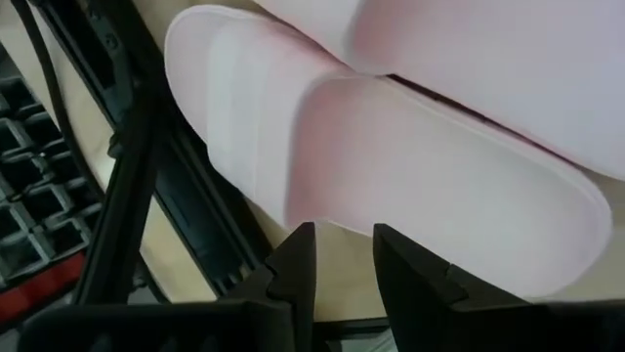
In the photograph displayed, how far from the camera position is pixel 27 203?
139.4 cm

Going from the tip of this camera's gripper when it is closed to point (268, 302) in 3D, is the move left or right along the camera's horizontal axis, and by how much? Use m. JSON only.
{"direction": "left", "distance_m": 0.019}

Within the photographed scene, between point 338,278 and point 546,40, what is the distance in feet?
0.630

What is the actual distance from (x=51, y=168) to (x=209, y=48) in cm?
175.7

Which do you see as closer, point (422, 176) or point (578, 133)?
point (578, 133)

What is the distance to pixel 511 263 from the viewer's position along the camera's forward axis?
0.165 metres

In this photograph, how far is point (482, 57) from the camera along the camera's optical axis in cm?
13.6

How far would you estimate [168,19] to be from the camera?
0.221 meters

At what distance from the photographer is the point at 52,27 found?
0.247m

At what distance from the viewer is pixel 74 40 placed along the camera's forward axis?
24.3 centimetres

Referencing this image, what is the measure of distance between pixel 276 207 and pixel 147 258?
243 mm

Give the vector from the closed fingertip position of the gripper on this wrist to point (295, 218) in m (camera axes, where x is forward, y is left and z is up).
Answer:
(0.072, 0.021, -0.003)

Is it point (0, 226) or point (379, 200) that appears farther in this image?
point (0, 226)

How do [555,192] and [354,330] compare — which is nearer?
[555,192]

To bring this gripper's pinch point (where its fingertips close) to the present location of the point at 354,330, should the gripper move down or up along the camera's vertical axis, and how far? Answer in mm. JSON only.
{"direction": "down", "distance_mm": 104}

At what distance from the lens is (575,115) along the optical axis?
13.1 cm

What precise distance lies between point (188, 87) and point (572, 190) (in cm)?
21.7

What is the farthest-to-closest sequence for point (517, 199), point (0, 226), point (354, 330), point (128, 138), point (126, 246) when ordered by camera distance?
point (0, 226) > point (354, 330) > point (128, 138) > point (126, 246) > point (517, 199)

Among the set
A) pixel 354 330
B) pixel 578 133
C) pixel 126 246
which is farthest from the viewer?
pixel 354 330

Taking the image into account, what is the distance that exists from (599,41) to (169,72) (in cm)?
22.1

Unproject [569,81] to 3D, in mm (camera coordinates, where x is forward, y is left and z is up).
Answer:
(127, -104, 40)

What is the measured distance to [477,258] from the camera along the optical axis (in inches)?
6.73

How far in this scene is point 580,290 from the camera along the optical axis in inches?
6.68

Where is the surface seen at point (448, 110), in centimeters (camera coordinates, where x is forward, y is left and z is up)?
(15.5, -6.6, 3.4)

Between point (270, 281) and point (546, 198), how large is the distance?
0.148 m

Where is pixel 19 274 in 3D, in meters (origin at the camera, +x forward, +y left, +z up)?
(1.380, 1.306, -0.419)

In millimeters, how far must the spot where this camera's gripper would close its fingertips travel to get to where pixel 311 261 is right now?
30
